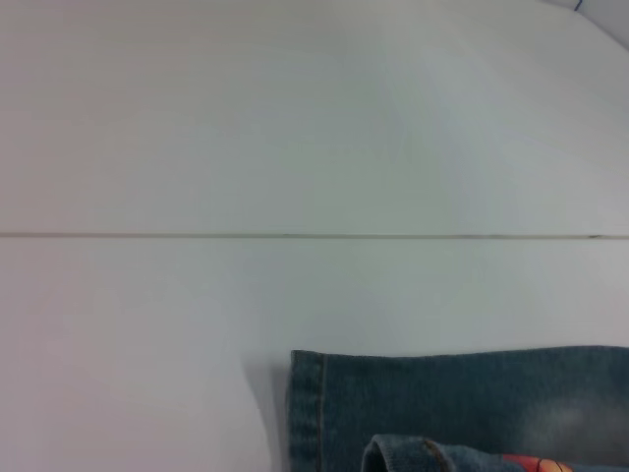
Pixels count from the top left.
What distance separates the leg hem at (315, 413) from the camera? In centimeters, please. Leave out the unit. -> 29.1
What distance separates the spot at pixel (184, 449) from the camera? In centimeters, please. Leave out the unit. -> 26.1
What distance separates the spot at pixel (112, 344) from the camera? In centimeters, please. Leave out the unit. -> 28.8
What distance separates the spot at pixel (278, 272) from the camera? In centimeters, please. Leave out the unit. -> 35.8
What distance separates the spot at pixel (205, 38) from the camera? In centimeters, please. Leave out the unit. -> 54.1
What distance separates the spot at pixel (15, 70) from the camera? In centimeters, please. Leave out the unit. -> 42.1
